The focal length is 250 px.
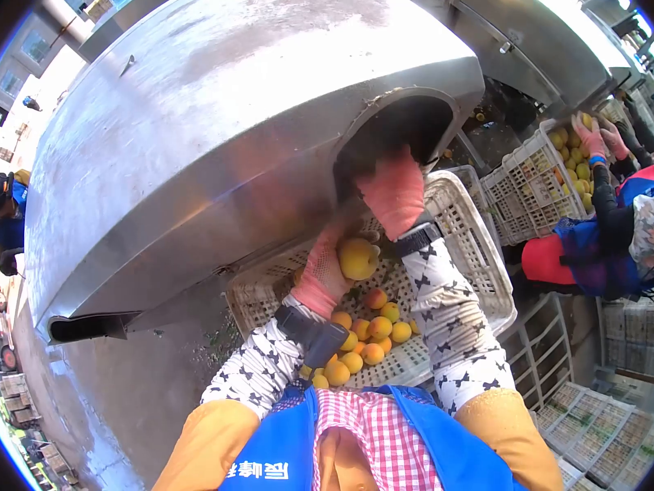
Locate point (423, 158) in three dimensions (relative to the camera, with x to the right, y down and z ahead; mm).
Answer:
(167, -153, 396)

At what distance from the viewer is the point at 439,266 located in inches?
11.42

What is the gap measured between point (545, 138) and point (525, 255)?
16.74 inches

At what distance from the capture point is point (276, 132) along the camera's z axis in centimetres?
19.7

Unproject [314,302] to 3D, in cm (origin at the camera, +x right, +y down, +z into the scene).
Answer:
(-1.7, 7.5, 33.1)

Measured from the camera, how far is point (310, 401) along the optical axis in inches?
9.29

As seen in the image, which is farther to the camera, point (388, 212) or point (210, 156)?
point (388, 212)

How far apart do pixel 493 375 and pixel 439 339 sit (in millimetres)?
89

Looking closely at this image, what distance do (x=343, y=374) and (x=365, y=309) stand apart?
0.673 feet

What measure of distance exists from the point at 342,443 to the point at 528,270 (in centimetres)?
87.7

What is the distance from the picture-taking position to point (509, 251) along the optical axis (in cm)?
115.2

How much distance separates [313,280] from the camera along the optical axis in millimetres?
329

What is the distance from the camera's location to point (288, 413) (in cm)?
23.2

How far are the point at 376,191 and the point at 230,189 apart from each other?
0.578 feet

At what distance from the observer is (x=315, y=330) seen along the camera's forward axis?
1.057ft

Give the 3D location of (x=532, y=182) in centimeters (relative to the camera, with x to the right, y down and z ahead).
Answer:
(70.5, -22.3, 62.8)

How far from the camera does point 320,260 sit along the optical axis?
33.2 centimetres

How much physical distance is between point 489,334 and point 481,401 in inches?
4.07

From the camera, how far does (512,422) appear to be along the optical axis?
0.469 ft

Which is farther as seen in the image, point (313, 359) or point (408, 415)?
point (313, 359)
